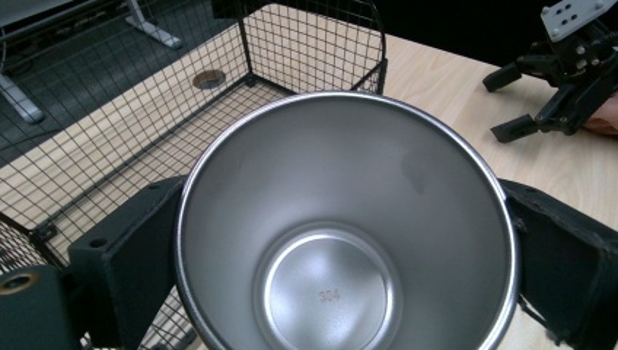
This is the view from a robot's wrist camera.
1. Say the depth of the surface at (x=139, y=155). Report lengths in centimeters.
Depth: 36.9 centimeters.
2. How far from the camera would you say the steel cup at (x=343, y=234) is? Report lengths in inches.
Estimated at 4.9 inches.
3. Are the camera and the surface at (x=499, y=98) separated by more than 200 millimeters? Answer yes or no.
yes
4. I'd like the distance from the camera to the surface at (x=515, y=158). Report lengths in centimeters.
Approximately 35.4 centimeters.
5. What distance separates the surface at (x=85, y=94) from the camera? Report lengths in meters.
I'd say 1.478 meters.
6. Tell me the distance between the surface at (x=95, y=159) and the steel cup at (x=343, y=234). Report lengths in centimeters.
They're about 36.9 centimeters apart.
